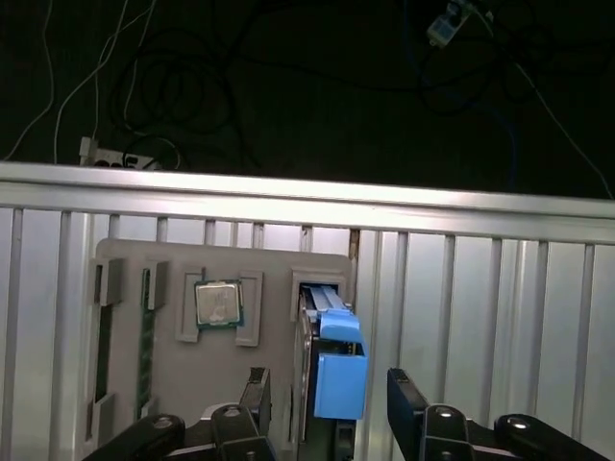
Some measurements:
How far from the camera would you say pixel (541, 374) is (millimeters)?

about 320 mm

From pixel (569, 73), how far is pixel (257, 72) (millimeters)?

about 961 mm

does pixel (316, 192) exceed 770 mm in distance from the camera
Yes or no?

no

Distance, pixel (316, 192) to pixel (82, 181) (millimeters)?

about 194 mm

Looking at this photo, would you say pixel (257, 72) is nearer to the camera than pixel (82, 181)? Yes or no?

no

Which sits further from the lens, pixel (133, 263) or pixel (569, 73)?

pixel (569, 73)

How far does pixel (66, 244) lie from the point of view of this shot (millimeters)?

about 313 mm

